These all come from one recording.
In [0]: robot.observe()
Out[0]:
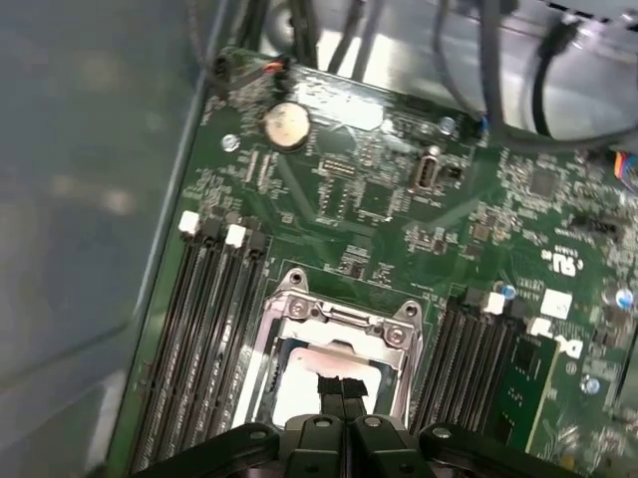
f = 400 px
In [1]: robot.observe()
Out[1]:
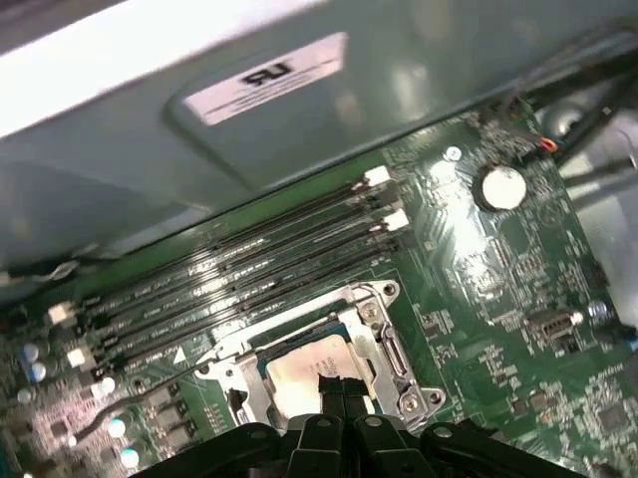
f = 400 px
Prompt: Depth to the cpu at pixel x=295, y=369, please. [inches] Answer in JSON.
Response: {"value_in": 7.1}

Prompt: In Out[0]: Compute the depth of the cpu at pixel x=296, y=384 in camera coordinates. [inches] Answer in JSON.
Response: {"value_in": 7.1}

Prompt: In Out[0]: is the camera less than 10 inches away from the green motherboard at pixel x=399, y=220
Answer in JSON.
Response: {"value": true}

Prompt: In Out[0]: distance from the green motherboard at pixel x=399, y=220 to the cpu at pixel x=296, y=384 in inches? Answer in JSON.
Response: {"value_in": 3.5}

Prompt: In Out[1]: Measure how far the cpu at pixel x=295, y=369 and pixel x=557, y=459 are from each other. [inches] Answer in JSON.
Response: {"value_in": 5.4}

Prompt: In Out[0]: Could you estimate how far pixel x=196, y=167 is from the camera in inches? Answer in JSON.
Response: {"value_in": 7.3}

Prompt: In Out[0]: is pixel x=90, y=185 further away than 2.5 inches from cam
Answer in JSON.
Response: {"value": true}

